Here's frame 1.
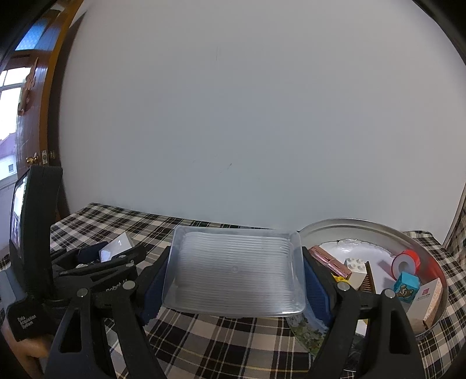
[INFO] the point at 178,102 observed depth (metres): 0.35
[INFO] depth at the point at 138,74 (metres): 0.34
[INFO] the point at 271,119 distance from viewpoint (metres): 0.33
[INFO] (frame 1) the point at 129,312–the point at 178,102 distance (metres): 0.41
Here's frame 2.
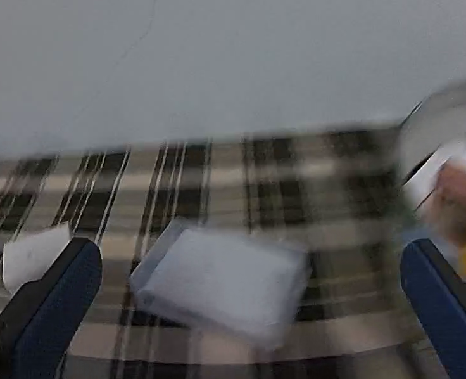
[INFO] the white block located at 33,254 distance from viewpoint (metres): 0.21
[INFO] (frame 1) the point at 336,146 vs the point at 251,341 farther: point at 336,146
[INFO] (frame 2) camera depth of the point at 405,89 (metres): 0.32
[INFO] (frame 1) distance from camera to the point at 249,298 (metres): 0.08
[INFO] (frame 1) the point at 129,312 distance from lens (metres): 0.05
